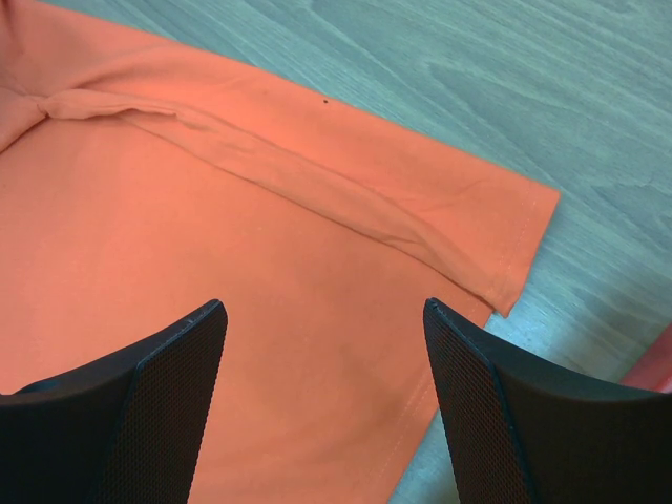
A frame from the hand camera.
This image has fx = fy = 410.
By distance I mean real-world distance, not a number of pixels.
line length the point at 1,193 to the point at 348,373 - 33 cm
estimated depth of the point at 606,333 - 24 cm
the point at 562,213 depth estimate - 25 cm
line length the point at 562,213 to the point at 190,344 - 23 cm
the point at 190,344 or the point at 1,193 farther away - the point at 1,193
Euclidean distance the point at 606,333 to the point at 649,329 - 2 cm
camera depth of the point at 649,329 - 24 cm
camera-to-point at 348,373 distance - 27 cm
